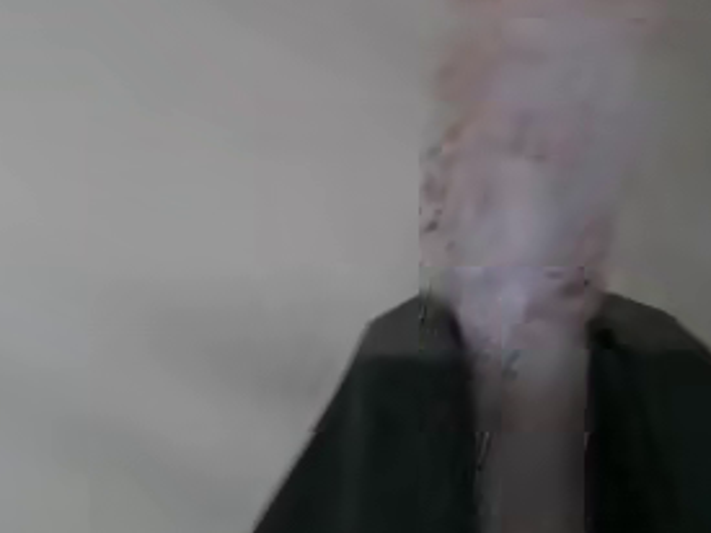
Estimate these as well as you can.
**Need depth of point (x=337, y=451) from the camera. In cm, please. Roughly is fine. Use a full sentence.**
The distance between the lens and point (x=337, y=451) is 7 centimetres.

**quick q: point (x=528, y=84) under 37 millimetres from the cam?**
No

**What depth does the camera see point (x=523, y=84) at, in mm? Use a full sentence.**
Point (x=523, y=84) lies at roughly 86 millimetres from the camera.

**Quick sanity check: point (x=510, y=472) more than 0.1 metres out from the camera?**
No

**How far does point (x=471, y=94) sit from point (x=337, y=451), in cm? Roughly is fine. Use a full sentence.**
The distance of point (x=337, y=451) from point (x=471, y=94) is about 3 centimetres.

